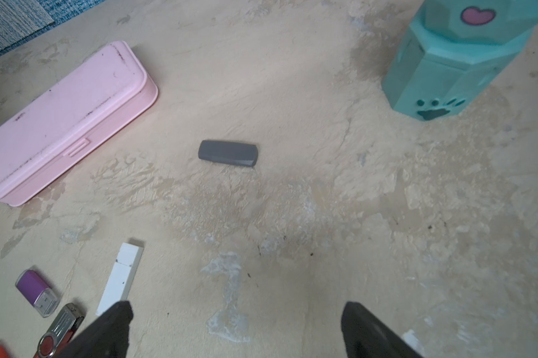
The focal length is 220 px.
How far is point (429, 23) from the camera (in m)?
0.136
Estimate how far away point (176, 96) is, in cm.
24.9
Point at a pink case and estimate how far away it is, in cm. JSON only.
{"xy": [109, 90], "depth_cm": 23.2}
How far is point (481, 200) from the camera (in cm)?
15.0
